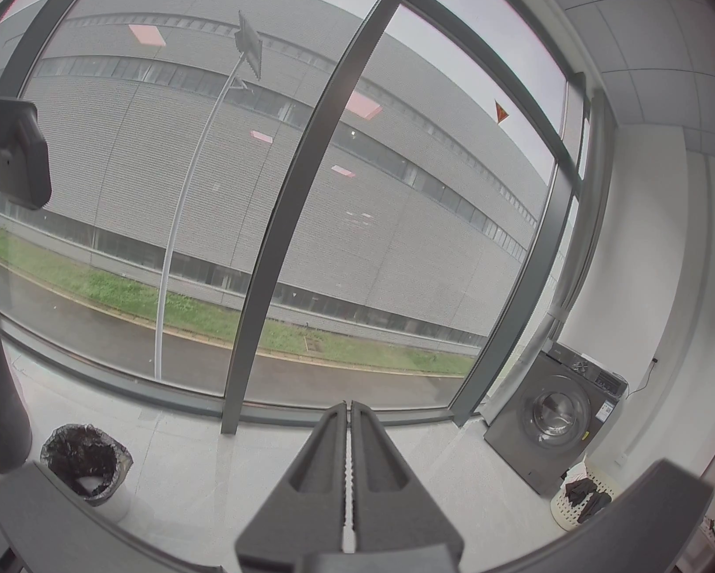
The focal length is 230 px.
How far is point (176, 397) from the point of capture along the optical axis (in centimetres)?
73.1

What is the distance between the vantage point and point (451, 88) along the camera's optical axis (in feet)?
2.57

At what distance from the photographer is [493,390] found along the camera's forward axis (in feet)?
5.09

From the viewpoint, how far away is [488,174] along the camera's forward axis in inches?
39.14

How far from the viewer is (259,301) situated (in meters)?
0.64

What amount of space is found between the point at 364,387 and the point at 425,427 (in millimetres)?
557

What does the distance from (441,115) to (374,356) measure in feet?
3.75

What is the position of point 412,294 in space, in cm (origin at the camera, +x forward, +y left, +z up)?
(104.8, -25.4, -3.8)

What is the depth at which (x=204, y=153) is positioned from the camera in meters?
0.59

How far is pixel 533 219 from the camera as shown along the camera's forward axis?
123.5 centimetres

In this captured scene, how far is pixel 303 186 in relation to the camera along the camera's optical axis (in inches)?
23.10

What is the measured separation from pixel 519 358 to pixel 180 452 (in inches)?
80.89

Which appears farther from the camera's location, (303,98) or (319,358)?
(319,358)

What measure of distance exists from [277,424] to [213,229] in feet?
2.86

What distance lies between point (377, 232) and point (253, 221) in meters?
0.46

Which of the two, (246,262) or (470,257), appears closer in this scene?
(246,262)

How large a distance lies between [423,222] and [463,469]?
1346 mm

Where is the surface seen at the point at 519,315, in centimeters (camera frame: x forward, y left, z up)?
(127.8, -102.9, -18.5)

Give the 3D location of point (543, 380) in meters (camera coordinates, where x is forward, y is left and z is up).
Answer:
(1.162, -1.195, -0.597)

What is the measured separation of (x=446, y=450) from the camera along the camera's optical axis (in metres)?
1.14
